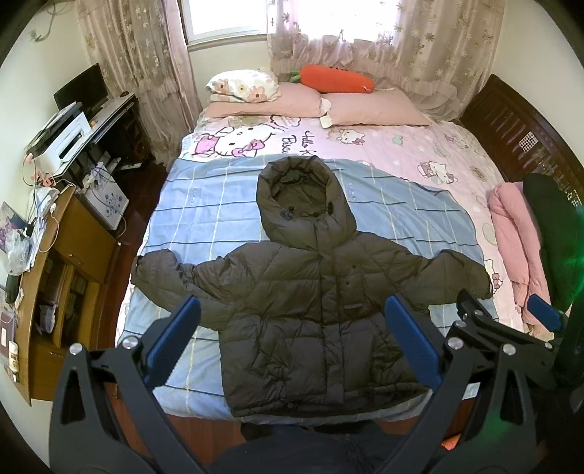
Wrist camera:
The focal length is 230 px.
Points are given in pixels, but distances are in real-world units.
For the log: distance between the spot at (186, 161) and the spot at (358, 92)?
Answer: ~100.4 cm
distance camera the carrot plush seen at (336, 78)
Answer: ~101.6 cm
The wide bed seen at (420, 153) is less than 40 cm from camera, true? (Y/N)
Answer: N
